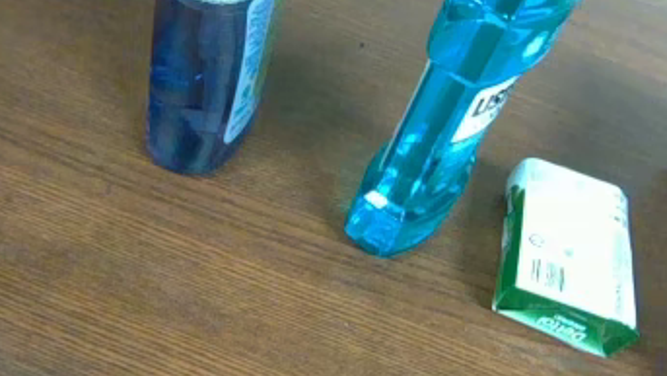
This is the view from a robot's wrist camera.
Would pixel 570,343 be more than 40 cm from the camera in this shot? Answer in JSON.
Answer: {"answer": false}
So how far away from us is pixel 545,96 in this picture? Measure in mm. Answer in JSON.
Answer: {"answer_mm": 419}
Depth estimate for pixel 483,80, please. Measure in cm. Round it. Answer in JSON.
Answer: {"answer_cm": 22}
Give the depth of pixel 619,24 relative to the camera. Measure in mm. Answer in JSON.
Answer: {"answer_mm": 519}
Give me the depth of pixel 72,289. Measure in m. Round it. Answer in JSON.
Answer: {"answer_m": 0.23}
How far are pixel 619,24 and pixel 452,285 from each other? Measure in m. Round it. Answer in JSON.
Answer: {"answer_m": 0.33}
